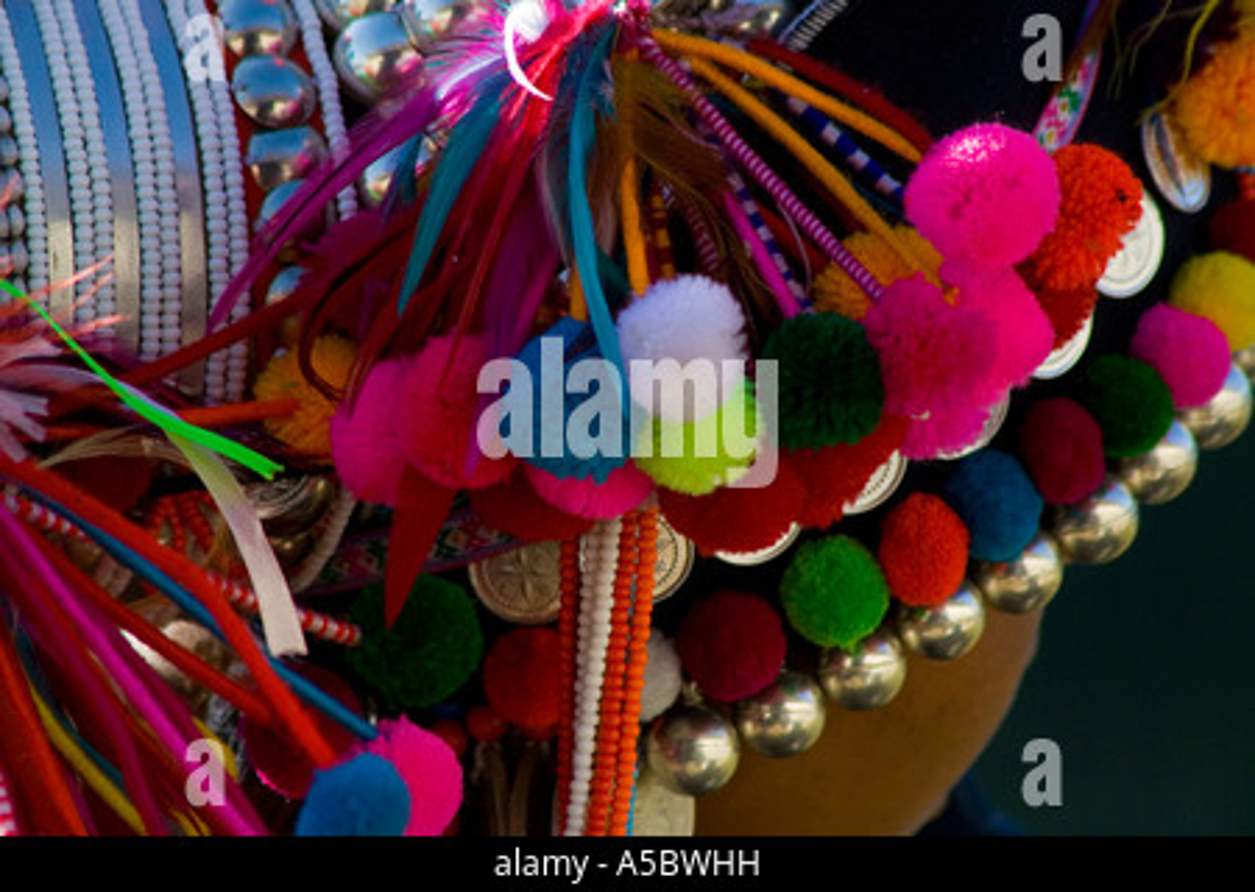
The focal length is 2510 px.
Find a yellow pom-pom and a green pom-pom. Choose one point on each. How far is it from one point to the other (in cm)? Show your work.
Yellow pom-pom: at (874, 263), depth ≈ 51.1 cm
Green pom-pom: at (826, 380), depth ≈ 48.7 cm
Difference across the image ≈ 2.7 cm
Depth difference = 51.1 - 48.7 = 2.4 cm
Distance = √(difference across the image² + depth difference²) = √(2.7² + 2.4²) = 3.6 cm
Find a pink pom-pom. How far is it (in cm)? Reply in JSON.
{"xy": [447, 413], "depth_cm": 49.0}
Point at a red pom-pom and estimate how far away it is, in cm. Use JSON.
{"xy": [1089, 218], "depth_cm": 51.0}
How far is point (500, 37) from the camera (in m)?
0.518
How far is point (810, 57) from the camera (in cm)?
52.9
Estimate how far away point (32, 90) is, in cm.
51.2
